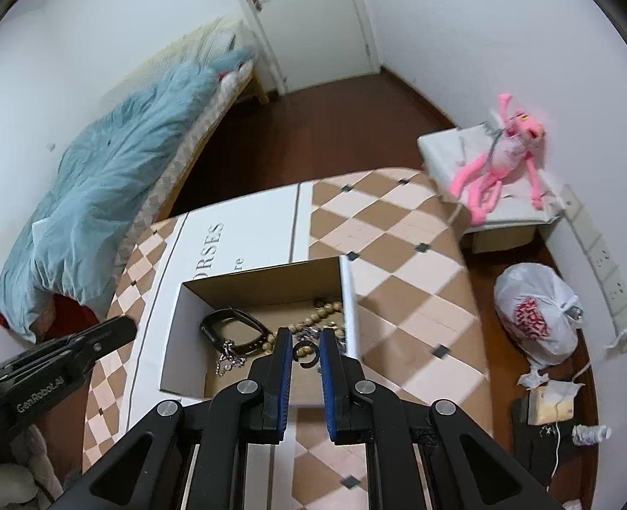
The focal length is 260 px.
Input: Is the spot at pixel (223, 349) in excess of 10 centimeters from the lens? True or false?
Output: True
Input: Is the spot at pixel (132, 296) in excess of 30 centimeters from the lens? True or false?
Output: True
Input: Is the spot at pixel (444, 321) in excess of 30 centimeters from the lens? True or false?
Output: False
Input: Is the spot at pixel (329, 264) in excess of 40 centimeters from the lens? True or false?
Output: False
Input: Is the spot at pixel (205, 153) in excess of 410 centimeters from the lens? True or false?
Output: False
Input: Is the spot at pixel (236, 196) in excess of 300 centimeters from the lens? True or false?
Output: False
